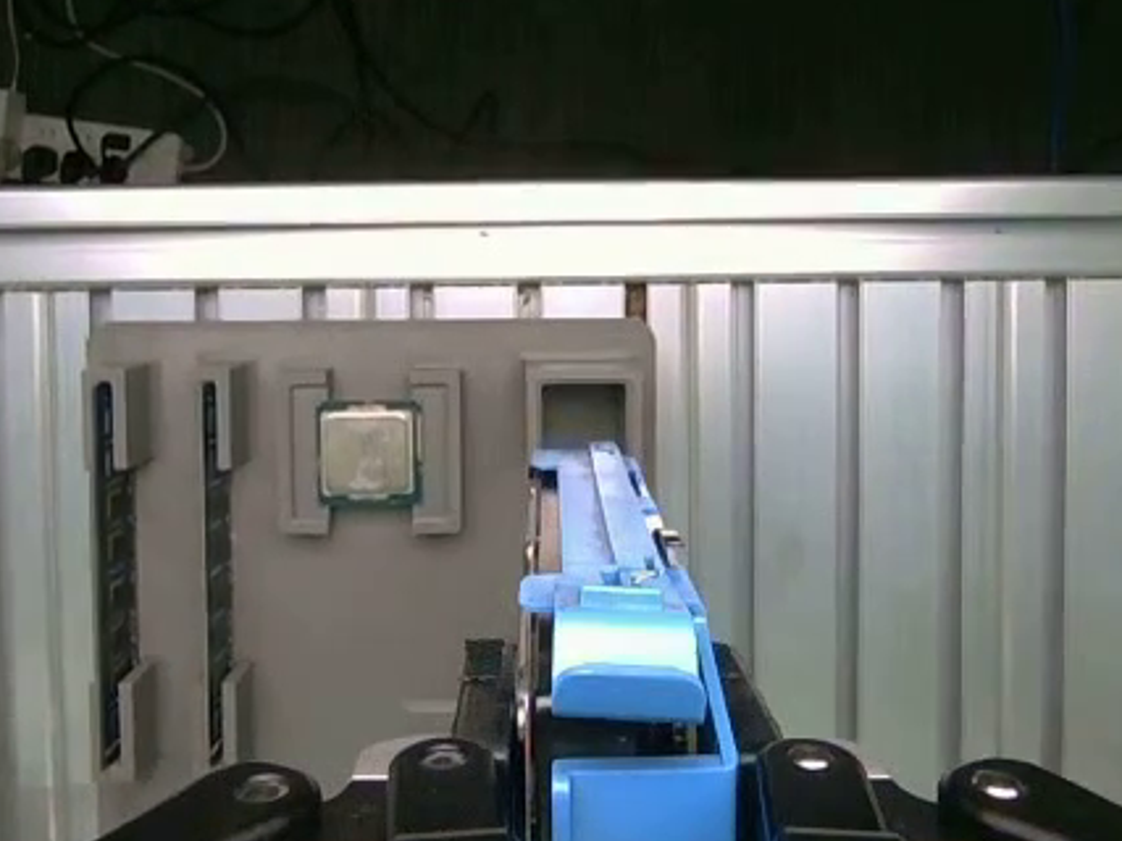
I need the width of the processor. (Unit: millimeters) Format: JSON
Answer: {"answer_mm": 37}
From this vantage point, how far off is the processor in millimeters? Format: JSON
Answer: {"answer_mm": 369}
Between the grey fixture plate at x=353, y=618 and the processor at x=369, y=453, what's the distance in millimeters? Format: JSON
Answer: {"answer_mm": 65}
